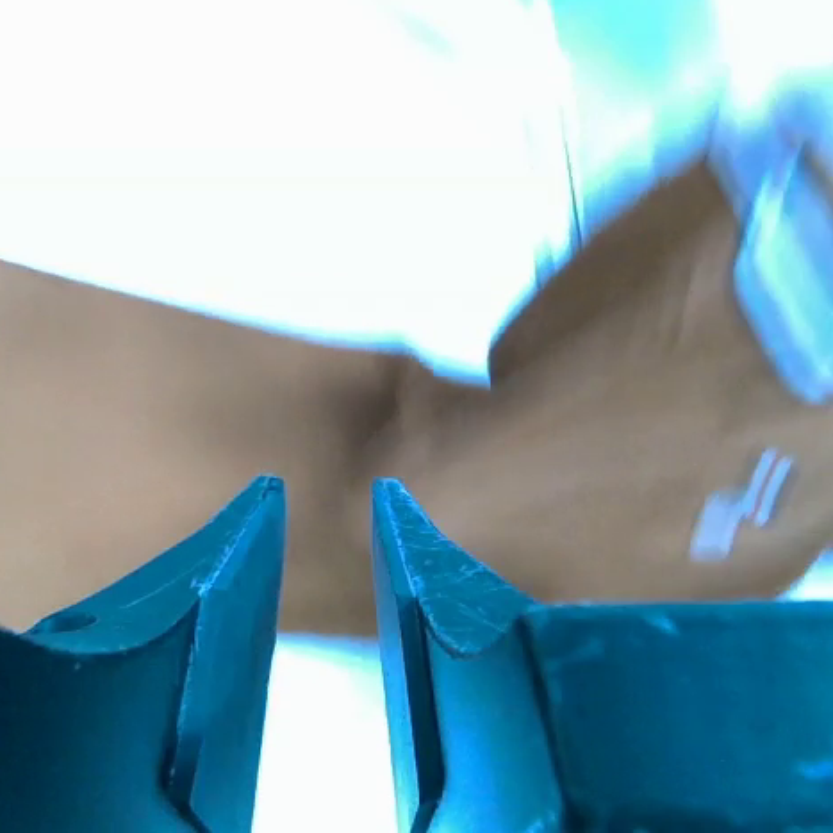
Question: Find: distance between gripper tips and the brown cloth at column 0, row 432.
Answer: 278 mm

